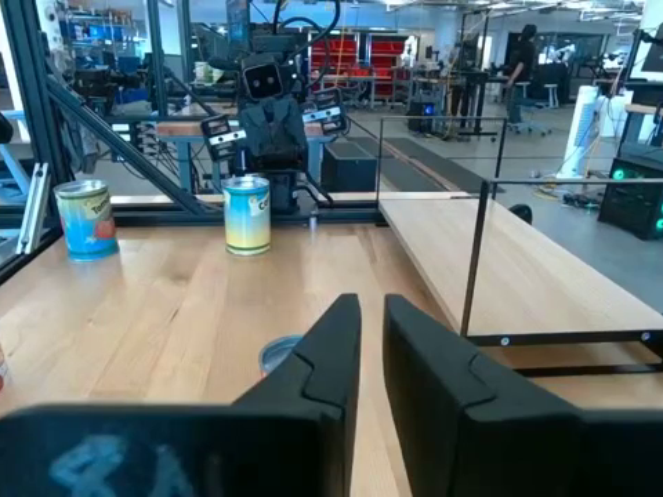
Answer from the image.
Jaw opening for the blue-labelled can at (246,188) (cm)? approx. 6.3 centimetres
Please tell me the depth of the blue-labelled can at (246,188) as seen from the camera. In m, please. approx. 0.616 metres
